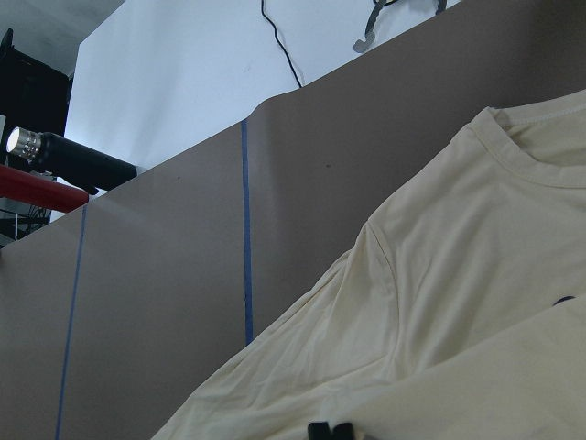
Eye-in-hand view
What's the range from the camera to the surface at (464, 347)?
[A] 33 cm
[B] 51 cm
[A] 33 cm
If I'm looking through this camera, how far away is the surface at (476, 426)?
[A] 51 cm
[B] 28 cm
[B] 28 cm
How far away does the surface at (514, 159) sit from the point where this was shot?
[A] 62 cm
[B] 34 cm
[B] 34 cm
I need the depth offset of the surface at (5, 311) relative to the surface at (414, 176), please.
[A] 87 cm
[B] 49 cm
[B] 49 cm
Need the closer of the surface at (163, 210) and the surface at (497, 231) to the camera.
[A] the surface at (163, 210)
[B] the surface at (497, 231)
[B] the surface at (497, 231)
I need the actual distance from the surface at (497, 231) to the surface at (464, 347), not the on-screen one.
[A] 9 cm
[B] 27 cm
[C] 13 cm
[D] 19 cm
[A] 9 cm
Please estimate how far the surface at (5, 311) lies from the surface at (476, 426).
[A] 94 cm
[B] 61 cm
[A] 94 cm
